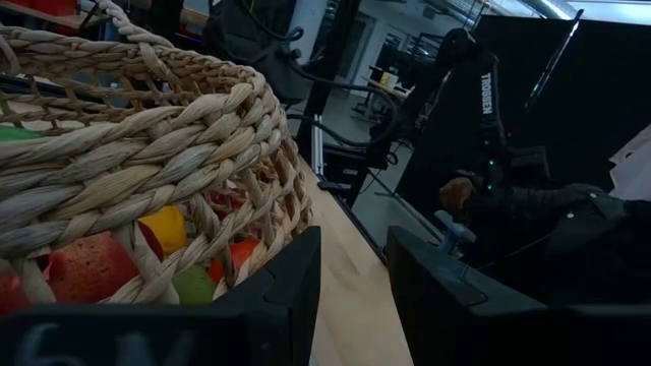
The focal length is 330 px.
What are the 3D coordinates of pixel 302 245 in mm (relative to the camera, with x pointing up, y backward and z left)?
(-16, -88, 7)

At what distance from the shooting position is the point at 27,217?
7.8 centimetres

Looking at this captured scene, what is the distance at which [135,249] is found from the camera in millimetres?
90

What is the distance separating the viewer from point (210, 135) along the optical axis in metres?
0.107

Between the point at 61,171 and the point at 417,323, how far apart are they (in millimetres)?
96

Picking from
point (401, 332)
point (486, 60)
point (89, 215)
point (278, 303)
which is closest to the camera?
point (278, 303)

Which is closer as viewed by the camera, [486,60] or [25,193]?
[25,193]

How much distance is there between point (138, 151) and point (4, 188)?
0.095 ft

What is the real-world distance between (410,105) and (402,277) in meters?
0.668

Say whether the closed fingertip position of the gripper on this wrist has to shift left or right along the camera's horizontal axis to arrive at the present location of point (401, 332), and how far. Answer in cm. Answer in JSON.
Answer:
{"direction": "right", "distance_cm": 7.7}

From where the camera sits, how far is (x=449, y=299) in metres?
0.065

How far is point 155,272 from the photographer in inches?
3.66

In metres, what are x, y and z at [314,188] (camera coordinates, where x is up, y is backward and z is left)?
(-0.005, -0.692, 0.028)

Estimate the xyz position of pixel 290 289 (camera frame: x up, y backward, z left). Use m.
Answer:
(-0.020, -0.064, 0.007)

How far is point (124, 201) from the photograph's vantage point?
89 millimetres

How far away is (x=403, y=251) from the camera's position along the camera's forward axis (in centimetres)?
8.8

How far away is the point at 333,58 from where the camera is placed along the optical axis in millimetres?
757

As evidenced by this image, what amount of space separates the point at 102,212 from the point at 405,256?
81 mm

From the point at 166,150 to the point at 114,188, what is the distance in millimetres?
17

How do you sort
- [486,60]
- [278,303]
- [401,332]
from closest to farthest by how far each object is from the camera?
[278,303] < [401,332] < [486,60]

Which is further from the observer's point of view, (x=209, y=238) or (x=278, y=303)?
(x=209, y=238)

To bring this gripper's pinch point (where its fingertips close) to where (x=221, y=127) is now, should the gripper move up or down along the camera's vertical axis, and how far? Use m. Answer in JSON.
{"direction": "up", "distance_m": 0.039}

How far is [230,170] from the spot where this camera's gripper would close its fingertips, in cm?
5.1

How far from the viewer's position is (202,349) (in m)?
0.033

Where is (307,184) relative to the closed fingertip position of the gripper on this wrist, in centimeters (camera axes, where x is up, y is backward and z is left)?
(2.3, -58.5, 5.4)

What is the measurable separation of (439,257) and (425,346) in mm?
21

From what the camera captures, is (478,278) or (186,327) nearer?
(186,327)
